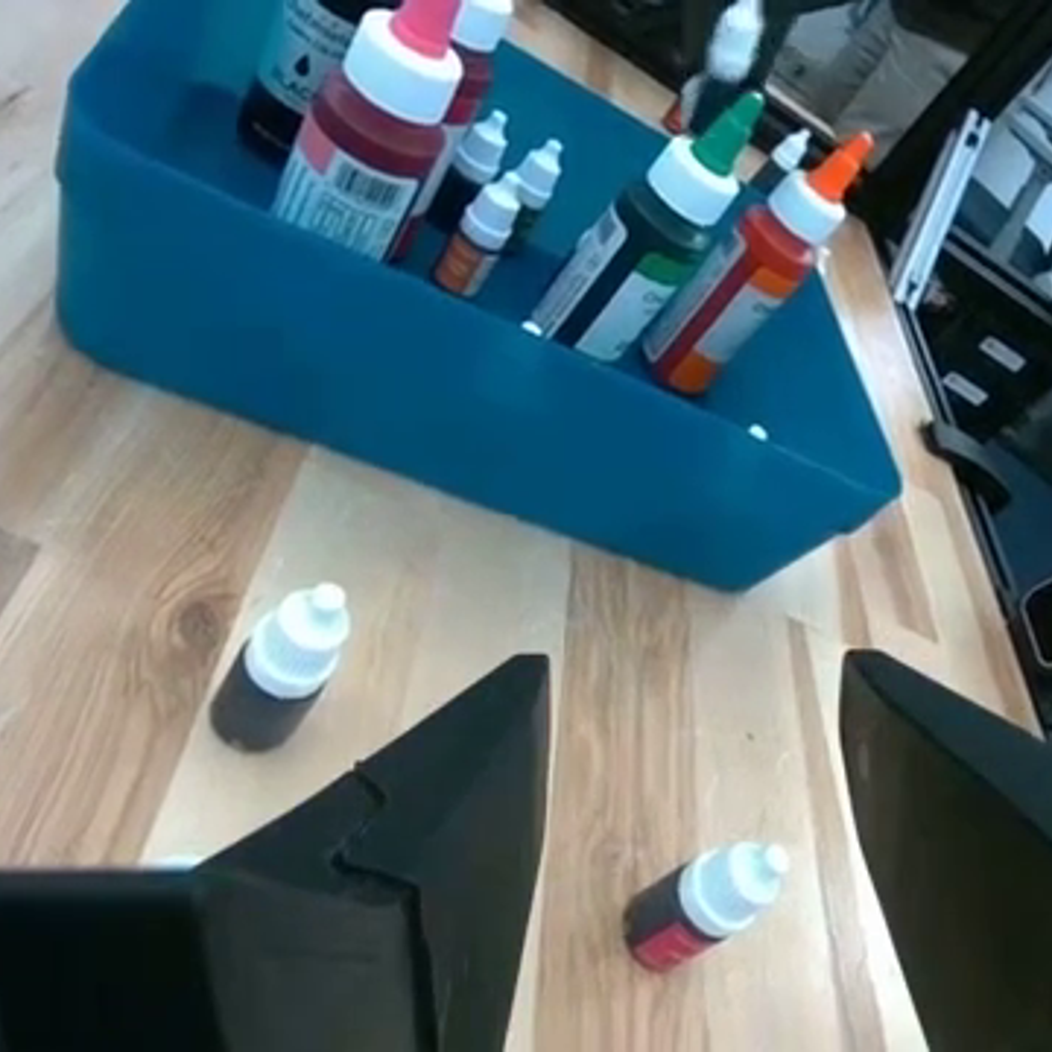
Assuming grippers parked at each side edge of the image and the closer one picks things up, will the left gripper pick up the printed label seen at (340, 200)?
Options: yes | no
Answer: yes
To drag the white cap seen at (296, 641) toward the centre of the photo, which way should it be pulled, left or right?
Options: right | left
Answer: right
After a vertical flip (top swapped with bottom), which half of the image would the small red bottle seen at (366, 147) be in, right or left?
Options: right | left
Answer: left
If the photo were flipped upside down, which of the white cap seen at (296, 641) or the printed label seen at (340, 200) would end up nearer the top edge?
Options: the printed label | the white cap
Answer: the white cap
